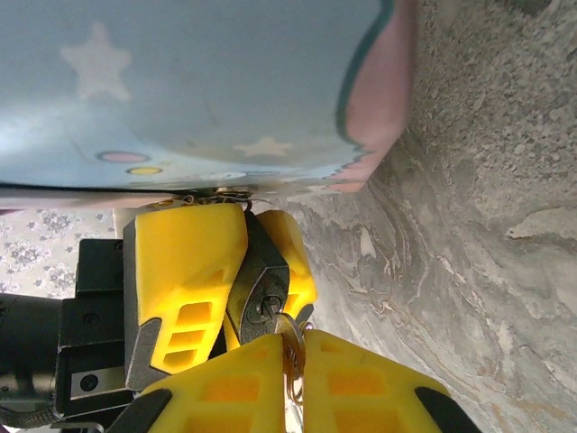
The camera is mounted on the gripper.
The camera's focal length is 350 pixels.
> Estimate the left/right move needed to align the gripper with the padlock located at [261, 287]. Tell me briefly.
From here, 0.3 inches left.
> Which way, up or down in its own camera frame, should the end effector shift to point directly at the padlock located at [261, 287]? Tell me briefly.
Up, as the camera sees it.
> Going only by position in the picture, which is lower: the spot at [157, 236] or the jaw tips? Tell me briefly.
The jaw tips are lower in the picture.
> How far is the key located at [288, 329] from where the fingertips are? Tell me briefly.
Something like 0.4 inches.
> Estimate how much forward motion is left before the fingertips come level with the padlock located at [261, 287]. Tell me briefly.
About 0.3 inches.
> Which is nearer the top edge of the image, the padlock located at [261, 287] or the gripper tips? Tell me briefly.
The padlock located at [261, 287] is closer to the top edge than the gripper tips.
